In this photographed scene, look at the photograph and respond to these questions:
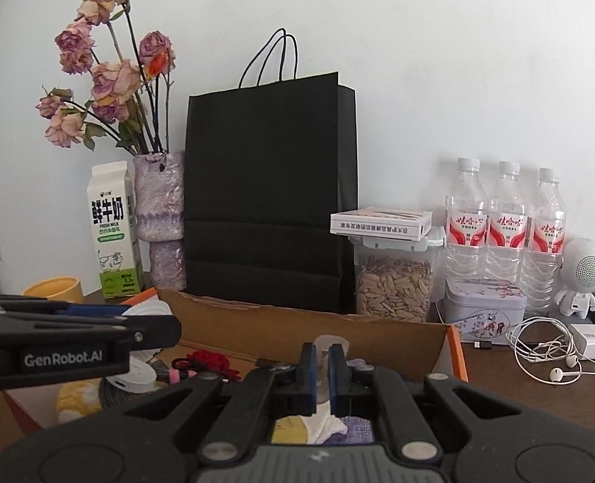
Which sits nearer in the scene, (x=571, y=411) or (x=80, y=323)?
(x=80, y=323)

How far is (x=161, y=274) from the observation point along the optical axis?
56.5 cm

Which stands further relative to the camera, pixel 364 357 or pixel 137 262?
pixel 137 262

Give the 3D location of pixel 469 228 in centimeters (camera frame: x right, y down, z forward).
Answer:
(23.5, -2.2, 42.4)

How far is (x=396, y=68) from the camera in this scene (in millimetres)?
462

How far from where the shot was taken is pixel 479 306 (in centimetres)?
35.8

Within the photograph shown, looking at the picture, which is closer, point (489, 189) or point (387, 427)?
point (387, 427)

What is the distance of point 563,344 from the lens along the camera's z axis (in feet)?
1.003

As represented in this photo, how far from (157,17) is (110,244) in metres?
0.511

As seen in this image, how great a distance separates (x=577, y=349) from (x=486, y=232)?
0.210m

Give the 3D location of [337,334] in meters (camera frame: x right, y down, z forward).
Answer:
(0.037, 0.087, 0.309)

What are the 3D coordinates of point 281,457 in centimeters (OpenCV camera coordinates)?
(-0.4, 3.8, 5.1)

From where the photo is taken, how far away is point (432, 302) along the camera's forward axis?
43.0 centimetres

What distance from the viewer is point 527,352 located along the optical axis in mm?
322

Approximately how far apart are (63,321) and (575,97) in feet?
2.092

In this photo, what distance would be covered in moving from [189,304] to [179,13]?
2.005 feet

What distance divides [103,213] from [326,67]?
17.36 inches

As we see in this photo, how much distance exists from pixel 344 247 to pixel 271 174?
0.137m

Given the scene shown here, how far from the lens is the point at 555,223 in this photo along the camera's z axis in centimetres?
37.4

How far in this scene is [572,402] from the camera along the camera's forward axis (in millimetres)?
225

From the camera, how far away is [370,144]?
19.78 inches

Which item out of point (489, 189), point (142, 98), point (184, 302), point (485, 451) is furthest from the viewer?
point (142, 98)

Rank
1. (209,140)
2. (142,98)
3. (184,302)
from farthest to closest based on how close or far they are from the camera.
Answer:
(142,98)
(209,140)
(184,302)
